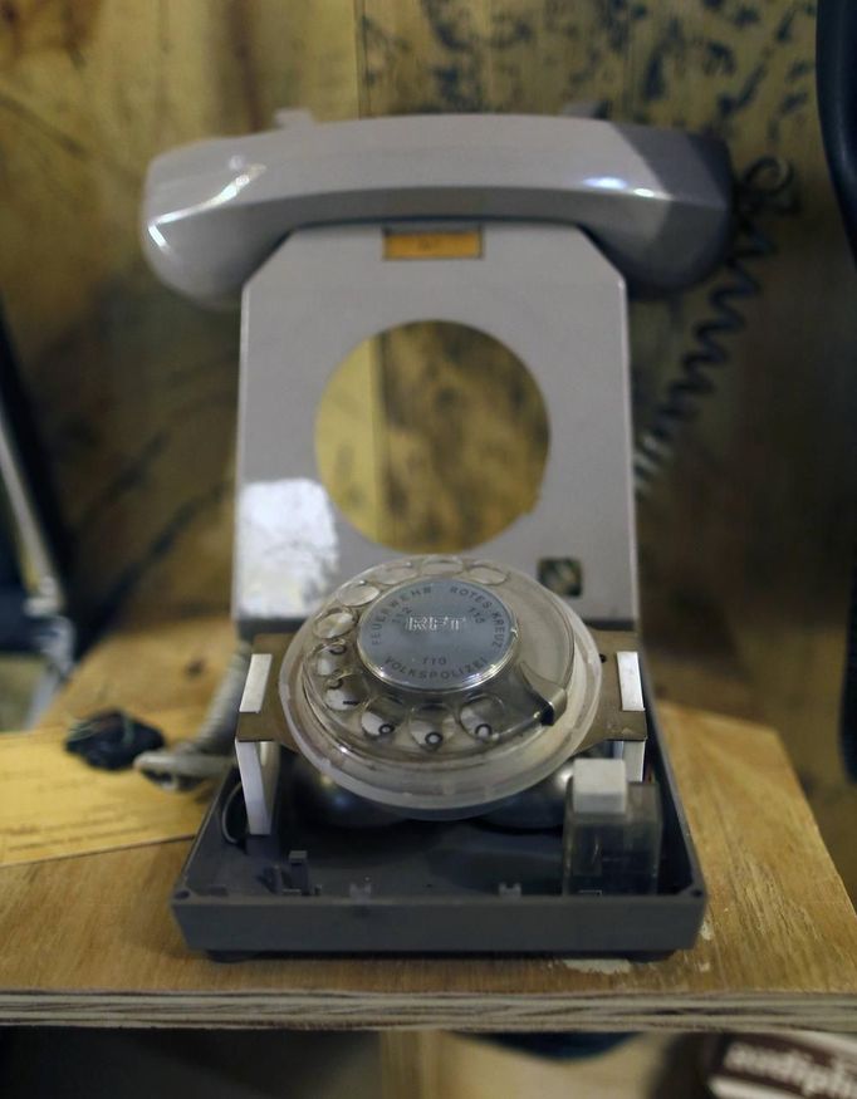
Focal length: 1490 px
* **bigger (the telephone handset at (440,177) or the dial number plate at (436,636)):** The telephone handset
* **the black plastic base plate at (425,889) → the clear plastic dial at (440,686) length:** 61 mm
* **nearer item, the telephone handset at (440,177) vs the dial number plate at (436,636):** The dial number plate
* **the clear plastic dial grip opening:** 97 mm
